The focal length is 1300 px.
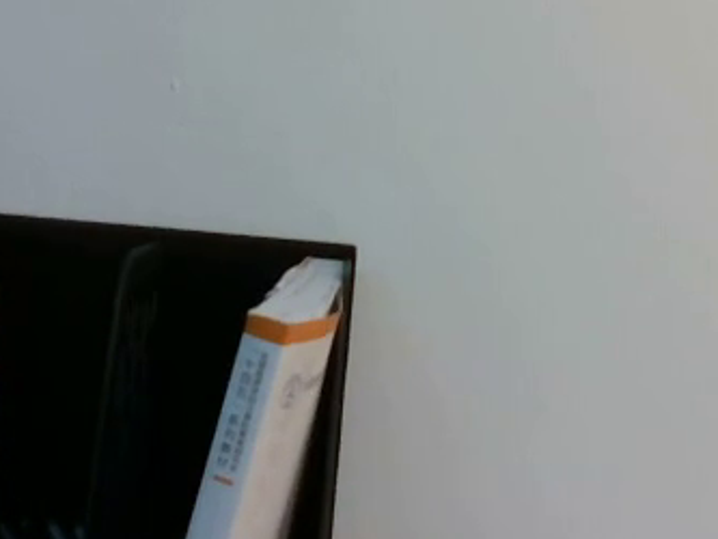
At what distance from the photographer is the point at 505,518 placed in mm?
566

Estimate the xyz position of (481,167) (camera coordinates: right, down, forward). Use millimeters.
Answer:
(51, -43, 545)

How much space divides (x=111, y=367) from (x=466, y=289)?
163mm

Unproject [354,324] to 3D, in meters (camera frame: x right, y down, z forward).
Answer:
(-0.002, 0.024, 0.558)

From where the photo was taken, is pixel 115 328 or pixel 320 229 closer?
pixel 115 328

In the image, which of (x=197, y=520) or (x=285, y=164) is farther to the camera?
(x=285, y=164)

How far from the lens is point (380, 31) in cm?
54.0

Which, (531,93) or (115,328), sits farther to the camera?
(531,93)

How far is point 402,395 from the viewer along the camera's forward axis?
1.842ft

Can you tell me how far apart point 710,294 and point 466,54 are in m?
0.142

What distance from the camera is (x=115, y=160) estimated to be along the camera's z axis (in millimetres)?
558

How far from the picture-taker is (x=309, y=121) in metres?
0.548

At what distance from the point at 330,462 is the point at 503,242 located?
0.384 feet

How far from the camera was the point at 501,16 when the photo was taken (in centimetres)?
53.6

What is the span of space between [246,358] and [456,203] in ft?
0.647

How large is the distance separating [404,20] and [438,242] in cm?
9.4

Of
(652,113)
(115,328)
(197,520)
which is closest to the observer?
(197,520)

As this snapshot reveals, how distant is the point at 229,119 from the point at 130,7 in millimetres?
63

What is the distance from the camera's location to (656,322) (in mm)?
549

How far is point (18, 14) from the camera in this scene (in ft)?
1.825

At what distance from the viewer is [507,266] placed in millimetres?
550

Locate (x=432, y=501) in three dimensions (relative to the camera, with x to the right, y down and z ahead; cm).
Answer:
(3.2, 10.0, 56.7)

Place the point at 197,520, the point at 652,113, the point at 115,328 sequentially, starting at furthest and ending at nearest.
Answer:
1. the point at 652,113
2. the point at 115,328
3. the point at 197,520
